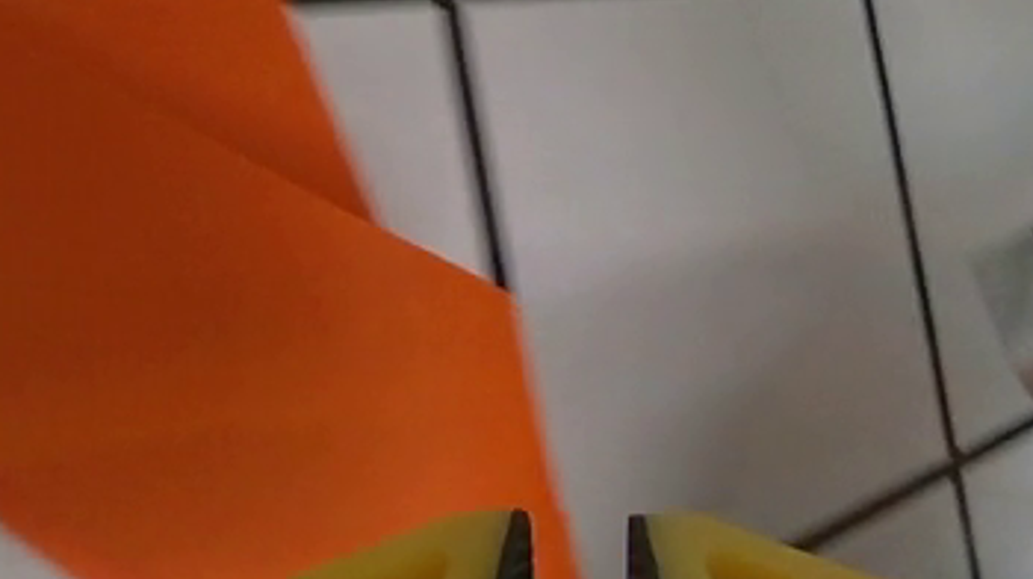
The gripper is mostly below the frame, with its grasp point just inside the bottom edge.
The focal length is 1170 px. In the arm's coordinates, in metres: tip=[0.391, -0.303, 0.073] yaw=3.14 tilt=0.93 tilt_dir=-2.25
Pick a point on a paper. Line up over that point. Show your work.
Paper: pixel (128, 311)
Where the gripper would land: (250, 507)
Gap right in the picture ≈ -0.017 m
Gap up in the picture ≈ 0.023 m
Picture right, in the arm's axes = (cos(yaw), sin(yaw)) = (cos(3.14), sin(3.14)) = (-1.000, 0.002)
Picture up, in the arm's axes = (-sin(yaw), cos(yaw)) = (-0.002, -1.000)
Move = gap right · picture right + gap up · picture up = -0.017 · (-1.000, 0.002) + 0.023 · (-0.002, -1.000) = (0.017, -0.023) m
New position = tip + move = (0.391, -0.303) + (0.017, -0.023) = (0.408, -0.326) m
Distance to move = √(0.017² + (-0.023)²) = 0.029 m
Lined up already (within 0.02 m)? 0.029 ≥ 0.02, so no
